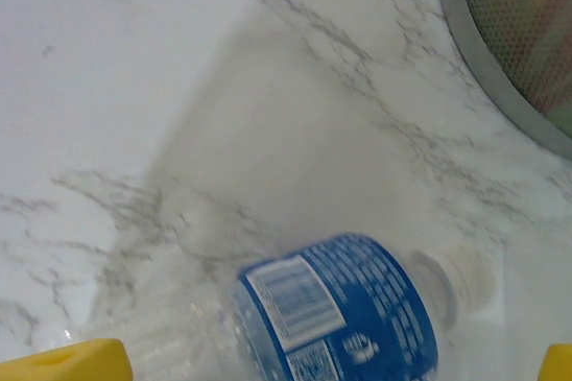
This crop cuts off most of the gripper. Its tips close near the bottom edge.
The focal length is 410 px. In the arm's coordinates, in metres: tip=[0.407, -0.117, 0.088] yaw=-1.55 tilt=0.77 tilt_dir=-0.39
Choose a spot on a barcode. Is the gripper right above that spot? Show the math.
Barcode: at (295, 298)
Going straight down, the gripper lands at: (315, 356)
Offset right in the picture ≈ -0.004 m
Offset up in the picture ≈ 0.015 m
Picture right, in the arm's axes = (cos(yaw), sin(yaw)) = (cos(-1.55), sin(-1.55)) = (0.021, -1.000)
Picture up, in the arm's axes = (-sin(yaw), cos(yaw)) = (1.000, 0.021)
Move = offset right × picture right + offset up × picture up = -0.004 × (0.021, -1.000) + 0.015 × (1.000, 0.021) = (0.015, 0.004) m
New position = tip + move = (0.407, -0.117) + (0.015, 0.004) = (0.422, -0.113) m
Length of the move = √(0.015² + 0.004²) = 0.016 m
Lined up (within 0.02 m)? 0.016 < 0.02, so yes
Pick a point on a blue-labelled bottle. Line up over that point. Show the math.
Blue-labelled bottle: at (337, 342)
Going straight down, the gripper lands at: (315, 356)
Offset right in the picture ≈ 0.006 m
Offset up in the picture ≈ 0.003 m
Picture right, in the arm's axes = (cos(yaw), sin(yaw)) = (cos(-1.55), sin(-1.55)) = (0.021, -1.000)
Picture up, in the arm's axes = (-sin(yaw), cos(yaw)) = (1.000, 0.021)
Move = offset right × picture right + offset up × picture up = 0.006 × (0.021, -1.000) + 0.003 × (1.000, 0.021) = (0.003, -0.006) m
New position = tip + move = (0.407, -0.117) + (0.003, -0.006) = (0.410, -0.123) m
Length of the move = √(0.003² + (-0.006)²) = 0.007 m
Lined up to begin with (within 0.02 m)? 0.007 < 0.02, so yes
